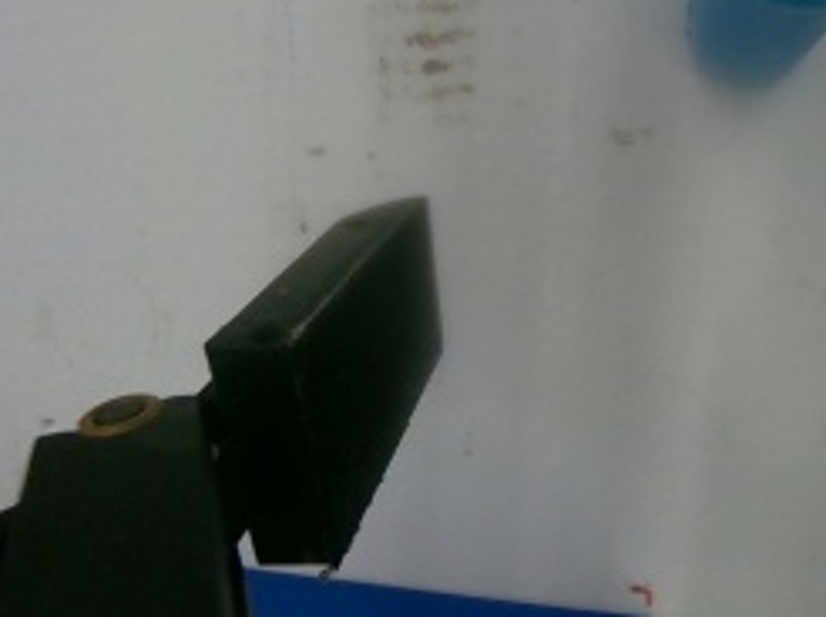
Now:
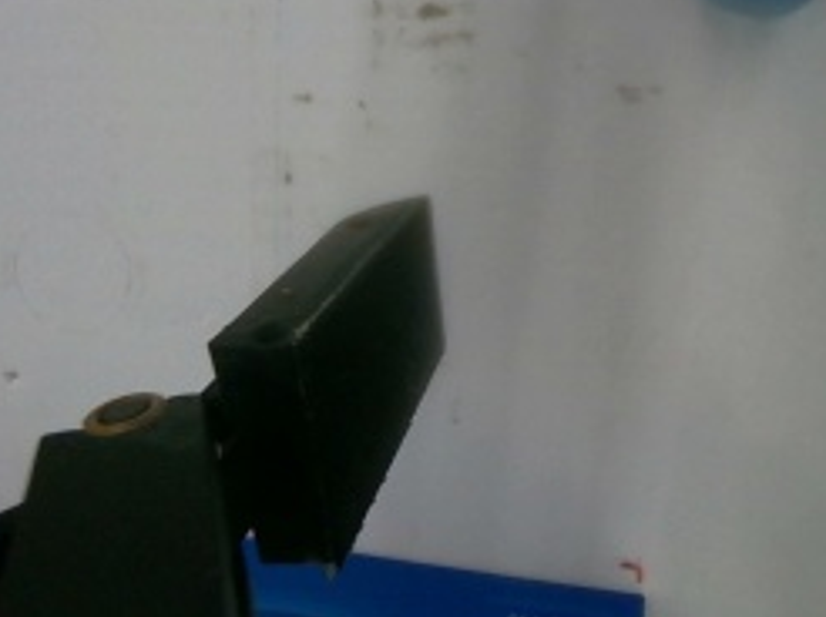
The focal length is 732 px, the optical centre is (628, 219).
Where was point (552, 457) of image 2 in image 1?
[561, 486]
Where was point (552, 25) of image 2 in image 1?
[547, 75]
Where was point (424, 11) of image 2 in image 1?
[427, 67]
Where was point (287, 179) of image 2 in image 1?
[302, 228]
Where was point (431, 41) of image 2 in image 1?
[435, 95]
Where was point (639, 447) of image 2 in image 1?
[644, 474]
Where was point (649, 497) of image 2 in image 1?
[656, 522]
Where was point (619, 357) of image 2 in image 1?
[622, 387]
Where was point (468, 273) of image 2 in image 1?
[476, 312]
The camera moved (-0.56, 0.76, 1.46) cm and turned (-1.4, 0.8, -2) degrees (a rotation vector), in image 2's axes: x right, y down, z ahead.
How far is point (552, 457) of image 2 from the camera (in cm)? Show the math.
Match in image 1: (561, 486)
Lens distortion: small
With the camera's turn undone = (561, 486) rotated by (1.4, -0.8, 2) degrees = (542, 464)
Shift in x = 542 - 552 = -10 px
Pixels from centre = 542 - 628 = -86 px
Depth = (focal length * move right - pixels from centre * move ahead) / shift = (732 * (-0.56) - (-86) * 1.46) / (-10) = (-409.92 - (-125.56)) / (-10) = -284.36 / (-10) = 28.4 cm
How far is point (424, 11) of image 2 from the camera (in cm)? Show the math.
Match in image 1: (427, 67)
Lens distortion: small
With the camera's turn undone = (427, 67) rotated by (1.4, -0.8, 2) degrees = (421, 40)
Shift in y = 40 - 11 = 29 px
Pixels from centre = 40 - 219 = -179 px
Depth = (focal length * move down - pixels from centre * move ahead) / shift = (732 * 0.76 - (-179) * 1.46) / 29 = (556.32 - (-261.34)) / 29 = 817.66 / 29 = 28.2 cm
